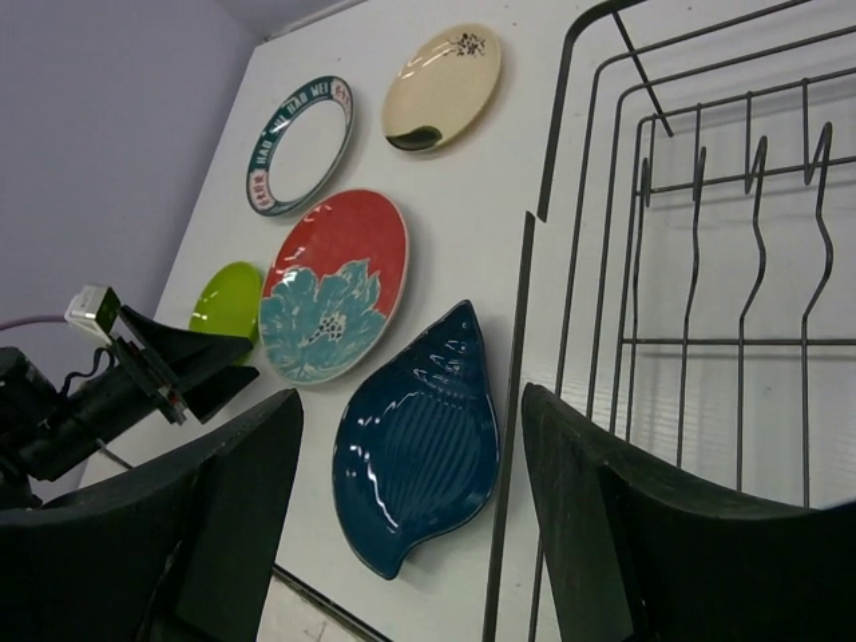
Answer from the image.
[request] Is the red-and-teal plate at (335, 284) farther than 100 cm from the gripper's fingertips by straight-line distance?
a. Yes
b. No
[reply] b. No
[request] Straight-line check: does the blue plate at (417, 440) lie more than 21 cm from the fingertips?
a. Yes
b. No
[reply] a. Yes
